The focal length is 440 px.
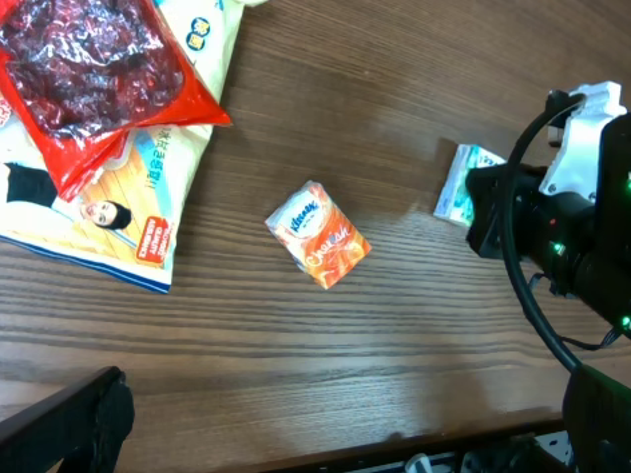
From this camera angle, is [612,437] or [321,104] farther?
[321,104]

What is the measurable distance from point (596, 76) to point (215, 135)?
43.0 centimetres

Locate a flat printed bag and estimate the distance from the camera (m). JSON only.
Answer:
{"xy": [83, 198], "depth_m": 0.254}

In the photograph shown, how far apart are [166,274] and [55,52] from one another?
0.445 feet

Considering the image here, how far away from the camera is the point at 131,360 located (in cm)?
32.6

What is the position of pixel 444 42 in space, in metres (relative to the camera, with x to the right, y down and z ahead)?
(0.116, -0.175, 0.381)

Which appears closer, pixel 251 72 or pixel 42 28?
pixel 42 28

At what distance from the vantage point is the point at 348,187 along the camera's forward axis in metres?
0.370

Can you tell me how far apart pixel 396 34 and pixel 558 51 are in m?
0.203

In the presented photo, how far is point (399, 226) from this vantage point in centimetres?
39.7

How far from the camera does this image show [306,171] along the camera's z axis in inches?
13.87

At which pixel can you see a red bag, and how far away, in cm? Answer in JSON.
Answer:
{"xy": [88, 62], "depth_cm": 23.4}

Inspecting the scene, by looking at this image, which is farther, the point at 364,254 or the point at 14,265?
the point at 364,254

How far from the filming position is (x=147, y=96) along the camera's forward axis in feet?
0.801

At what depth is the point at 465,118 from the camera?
405mm

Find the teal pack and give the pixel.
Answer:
(467,197)

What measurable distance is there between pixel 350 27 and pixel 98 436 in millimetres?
338

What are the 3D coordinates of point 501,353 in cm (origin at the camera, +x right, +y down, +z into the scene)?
(21.5, 13.5, 48.4)

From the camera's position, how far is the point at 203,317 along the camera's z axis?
0.342 meters

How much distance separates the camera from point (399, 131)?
379 mm
